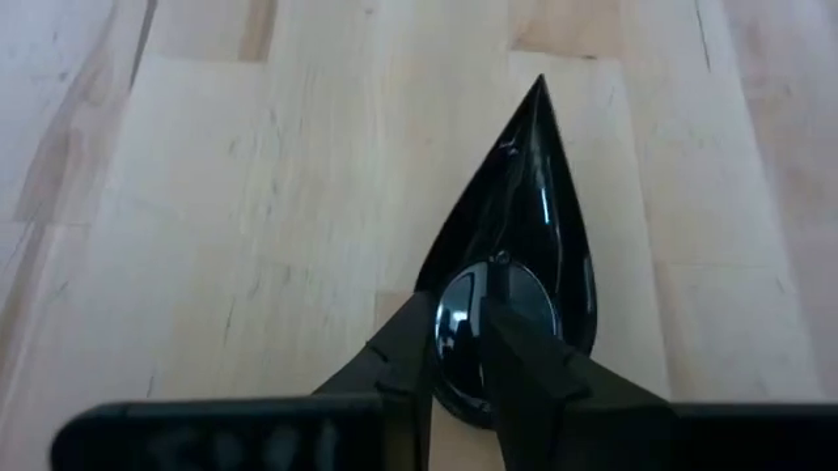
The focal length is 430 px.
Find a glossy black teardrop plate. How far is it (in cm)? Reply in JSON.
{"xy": [511, 254], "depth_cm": 11.3}
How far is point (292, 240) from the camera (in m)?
0.129
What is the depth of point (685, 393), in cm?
12.2
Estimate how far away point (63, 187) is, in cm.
13.0
